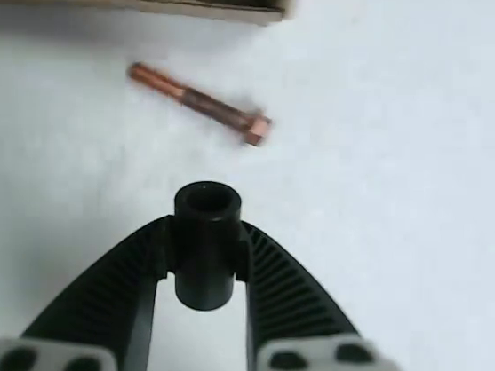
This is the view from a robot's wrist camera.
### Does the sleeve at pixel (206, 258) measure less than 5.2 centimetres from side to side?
Yes

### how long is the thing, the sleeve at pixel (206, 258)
around 4.3 centimetres

